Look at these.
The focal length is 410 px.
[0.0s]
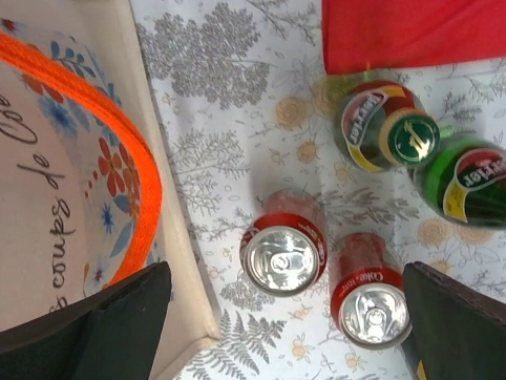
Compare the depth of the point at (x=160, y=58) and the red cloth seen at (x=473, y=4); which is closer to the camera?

red cloth seen at (x=473, y=4)

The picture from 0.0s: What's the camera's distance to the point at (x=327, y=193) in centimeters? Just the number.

39.1

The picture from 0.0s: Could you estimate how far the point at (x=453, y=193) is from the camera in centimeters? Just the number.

26.6

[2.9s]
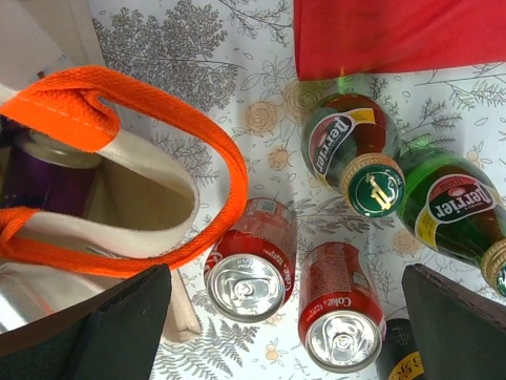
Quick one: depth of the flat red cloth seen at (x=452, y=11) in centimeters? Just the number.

30.4

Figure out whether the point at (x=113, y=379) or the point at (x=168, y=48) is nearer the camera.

point at (x=113, y=379)

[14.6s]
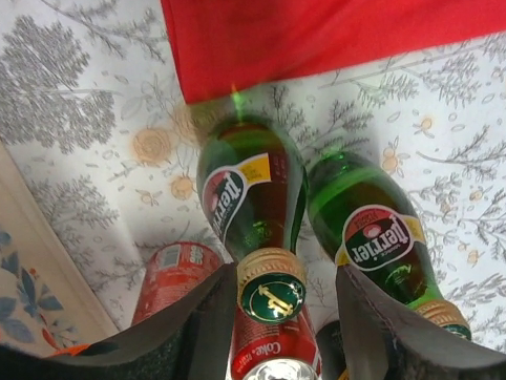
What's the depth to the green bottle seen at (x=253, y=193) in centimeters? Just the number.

19.8

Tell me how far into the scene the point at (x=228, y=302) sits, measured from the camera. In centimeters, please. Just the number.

12.7

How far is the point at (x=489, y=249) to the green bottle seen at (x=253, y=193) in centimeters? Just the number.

30.1

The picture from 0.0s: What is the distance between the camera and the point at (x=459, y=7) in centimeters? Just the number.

33.0

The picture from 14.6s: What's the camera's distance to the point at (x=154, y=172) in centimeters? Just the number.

32.7

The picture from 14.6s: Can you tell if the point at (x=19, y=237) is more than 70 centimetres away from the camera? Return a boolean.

false

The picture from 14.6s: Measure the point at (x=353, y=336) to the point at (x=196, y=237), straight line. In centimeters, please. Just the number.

26.0

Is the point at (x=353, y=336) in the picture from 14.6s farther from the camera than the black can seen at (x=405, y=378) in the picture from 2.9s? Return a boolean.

false

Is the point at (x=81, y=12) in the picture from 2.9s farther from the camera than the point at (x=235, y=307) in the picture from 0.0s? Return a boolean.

false

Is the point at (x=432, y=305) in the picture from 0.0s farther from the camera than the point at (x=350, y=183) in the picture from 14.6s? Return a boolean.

false

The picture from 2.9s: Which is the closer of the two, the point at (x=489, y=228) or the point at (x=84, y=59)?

point at (x=489, y=228)

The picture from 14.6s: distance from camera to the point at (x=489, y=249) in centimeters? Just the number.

38.1

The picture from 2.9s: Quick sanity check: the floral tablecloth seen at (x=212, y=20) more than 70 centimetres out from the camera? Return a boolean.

false

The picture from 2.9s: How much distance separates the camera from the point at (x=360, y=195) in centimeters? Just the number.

17.8

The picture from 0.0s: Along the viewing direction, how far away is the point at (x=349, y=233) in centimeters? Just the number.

39.5

